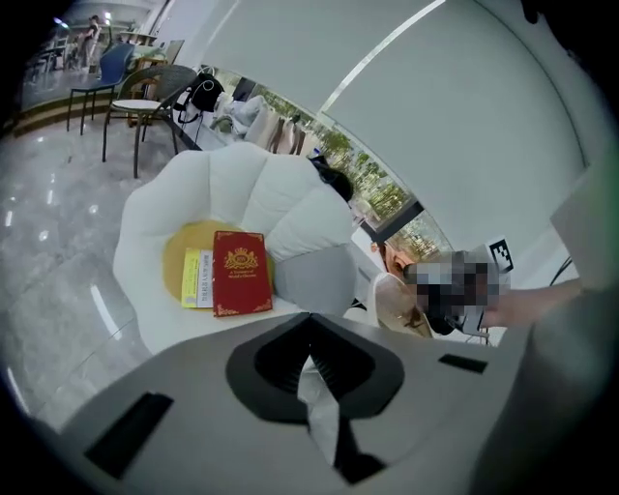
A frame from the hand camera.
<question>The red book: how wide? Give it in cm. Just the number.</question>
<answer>16.8</answer>
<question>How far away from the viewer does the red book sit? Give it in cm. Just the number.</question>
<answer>41.0</answer>
